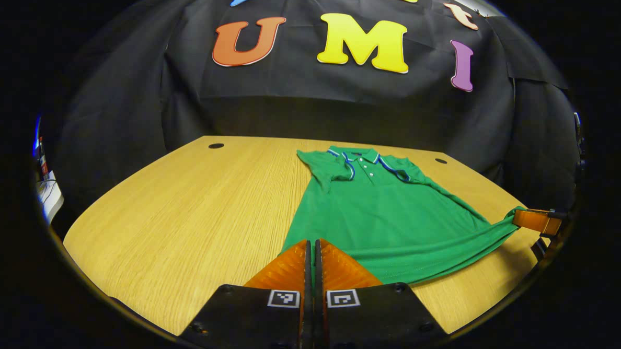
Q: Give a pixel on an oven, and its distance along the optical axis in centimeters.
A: Not in this picture.
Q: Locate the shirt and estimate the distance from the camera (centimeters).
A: (391, 216), 23.6 cm
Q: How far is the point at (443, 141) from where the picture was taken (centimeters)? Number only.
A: 59.2
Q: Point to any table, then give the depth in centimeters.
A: (187, 221), 19.4 cm
